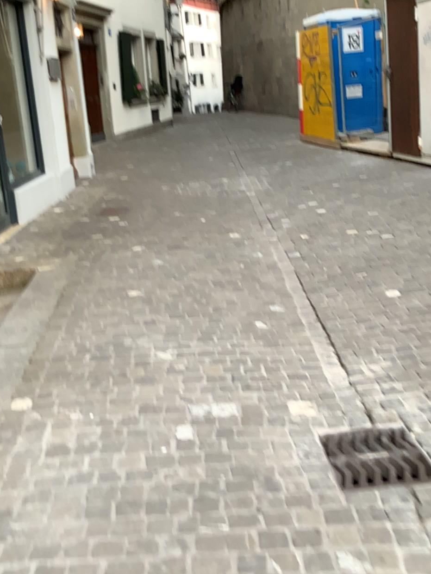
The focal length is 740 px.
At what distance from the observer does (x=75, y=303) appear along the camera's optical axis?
4921mm

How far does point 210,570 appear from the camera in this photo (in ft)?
7.28

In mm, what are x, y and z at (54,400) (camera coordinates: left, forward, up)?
(733, 3439, -518)

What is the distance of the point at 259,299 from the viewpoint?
484 centimetres

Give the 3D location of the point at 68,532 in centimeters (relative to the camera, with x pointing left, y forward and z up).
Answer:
(47, 243, -79)

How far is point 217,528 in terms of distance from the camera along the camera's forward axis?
2.42 metres

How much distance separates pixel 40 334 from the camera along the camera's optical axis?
4.37 meters

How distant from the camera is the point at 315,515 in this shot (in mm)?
2487

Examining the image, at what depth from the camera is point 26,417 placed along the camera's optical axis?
10.8 ft

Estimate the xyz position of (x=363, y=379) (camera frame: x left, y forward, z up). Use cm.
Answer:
(-72, 360, -46)

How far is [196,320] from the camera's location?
4487 mm

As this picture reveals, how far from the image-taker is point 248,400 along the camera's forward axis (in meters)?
3.41
